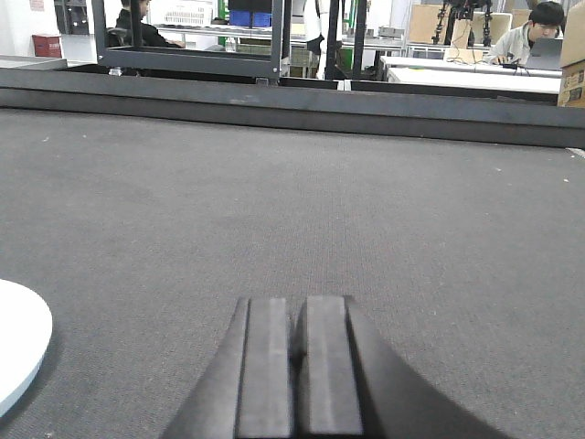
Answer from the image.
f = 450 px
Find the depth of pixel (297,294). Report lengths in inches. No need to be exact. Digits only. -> 15
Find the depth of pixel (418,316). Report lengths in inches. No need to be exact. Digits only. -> 15
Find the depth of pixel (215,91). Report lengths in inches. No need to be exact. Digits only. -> 37
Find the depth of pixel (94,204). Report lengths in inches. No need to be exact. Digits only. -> 21
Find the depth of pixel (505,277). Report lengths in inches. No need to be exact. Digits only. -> 17
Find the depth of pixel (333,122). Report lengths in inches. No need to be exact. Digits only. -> 37
